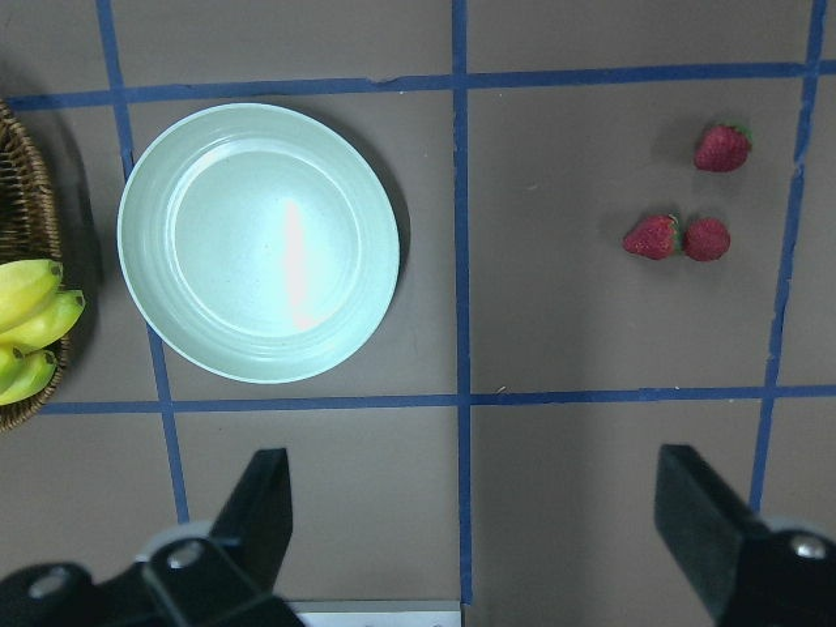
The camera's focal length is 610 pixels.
Input: Before grasping the plate near (256, 231), does the gripper need to go left?
Output: yes
Input: Say the move that gets the fingers lined up with the strawberry near (724, 149).
Output: right 17.8 centimetres, up 9.3 centimetres
Input: How far are you from the basket near (30, 235)? Measure from the fingertips.
Output: about 42.5 centimetres
Input: What up/down adjustment of the end effector, in its own frame, centers it on the plate near (256, 231)?
Output: up 3.6 centimetres
Input: Quick one: depth of the plate near (256, 231)?
Output: about 44.7 centimetres
Input: How far away along the pointing direction is the strawberry near (724, 149) from the gripper fingertips?
Output: about 27.3 centimetres
